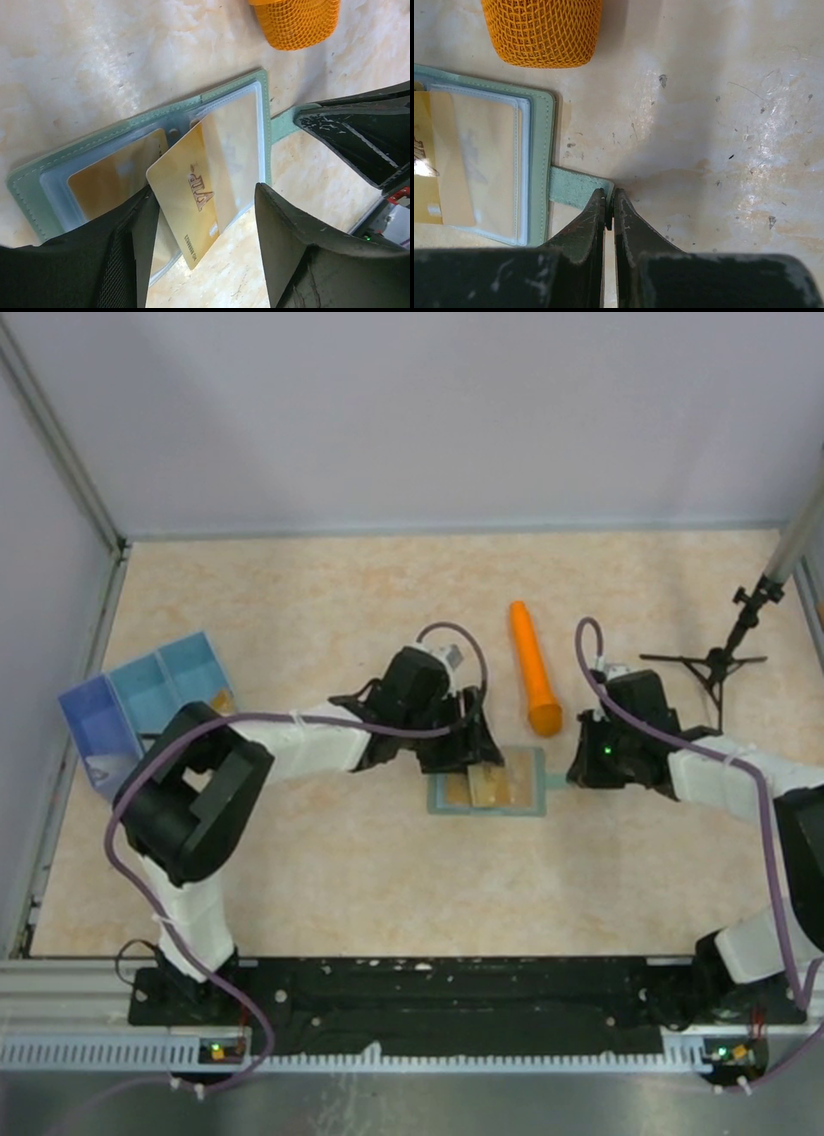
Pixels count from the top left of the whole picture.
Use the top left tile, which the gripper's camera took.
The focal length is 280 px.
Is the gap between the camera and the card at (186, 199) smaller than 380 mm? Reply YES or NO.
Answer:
YES
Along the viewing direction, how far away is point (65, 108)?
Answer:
Approx. 12.0 cm
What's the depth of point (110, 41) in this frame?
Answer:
Approx. 12.3 cm
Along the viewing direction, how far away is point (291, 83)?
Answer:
Approx. 21.4 cm
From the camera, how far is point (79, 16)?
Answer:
Approx. 11.3 cm
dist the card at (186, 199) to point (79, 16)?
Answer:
Approx. 10.2 cm
